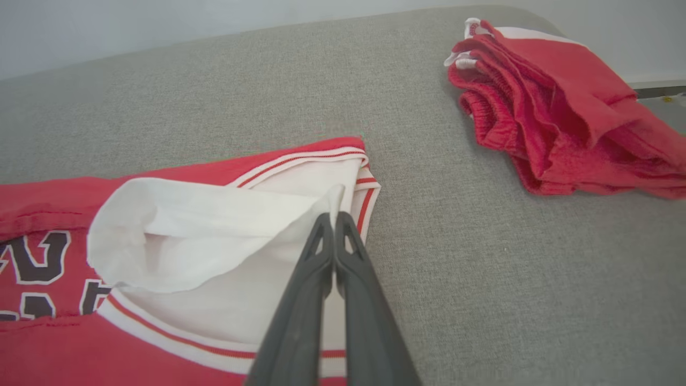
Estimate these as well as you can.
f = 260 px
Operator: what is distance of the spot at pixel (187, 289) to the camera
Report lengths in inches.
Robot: About 6.1 inches.
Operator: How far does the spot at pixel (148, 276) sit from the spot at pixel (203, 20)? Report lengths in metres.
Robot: About 0.480 metres.
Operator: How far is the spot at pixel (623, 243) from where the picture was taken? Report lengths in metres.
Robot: About 0.171 metres.
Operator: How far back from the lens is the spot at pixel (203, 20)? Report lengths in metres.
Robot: About 0.441 metres.
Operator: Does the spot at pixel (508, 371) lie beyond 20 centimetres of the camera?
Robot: No.
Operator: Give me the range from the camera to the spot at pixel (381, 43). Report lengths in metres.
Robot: About 0.281 metres.
